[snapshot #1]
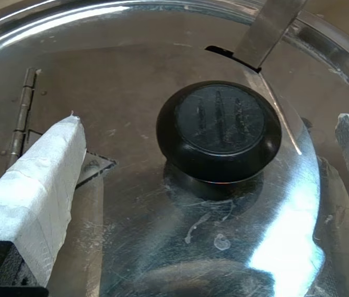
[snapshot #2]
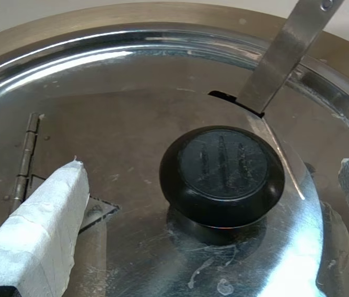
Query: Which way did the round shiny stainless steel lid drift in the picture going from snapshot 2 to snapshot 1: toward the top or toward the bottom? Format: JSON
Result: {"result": "toward the top"}
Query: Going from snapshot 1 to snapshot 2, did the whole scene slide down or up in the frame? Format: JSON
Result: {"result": "down"}
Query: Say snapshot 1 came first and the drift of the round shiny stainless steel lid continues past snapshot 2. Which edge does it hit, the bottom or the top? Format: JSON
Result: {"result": "the bottom"}
